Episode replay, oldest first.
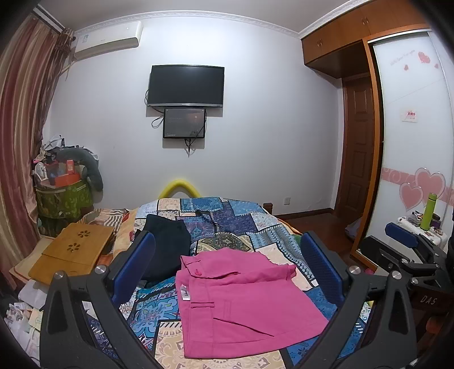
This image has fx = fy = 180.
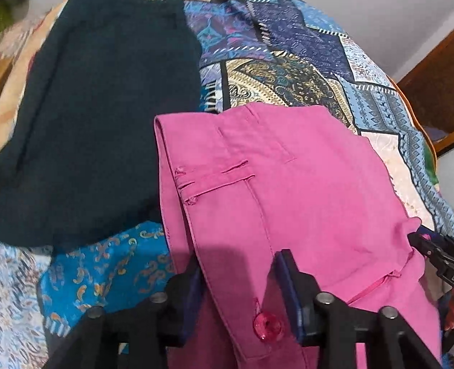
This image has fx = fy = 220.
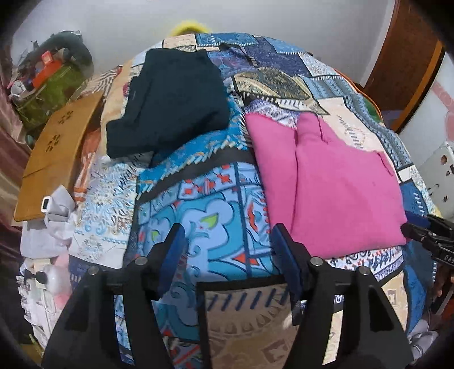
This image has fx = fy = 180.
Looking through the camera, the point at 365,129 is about 0.3 m away.
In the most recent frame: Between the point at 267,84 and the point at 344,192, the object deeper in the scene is the point at 267,84.
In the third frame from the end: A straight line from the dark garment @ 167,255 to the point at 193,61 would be 1.8 m long.
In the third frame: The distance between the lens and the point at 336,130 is 0.3 m.
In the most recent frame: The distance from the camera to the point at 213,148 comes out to 0.2 m.
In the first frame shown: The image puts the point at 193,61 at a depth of 1.4 m.
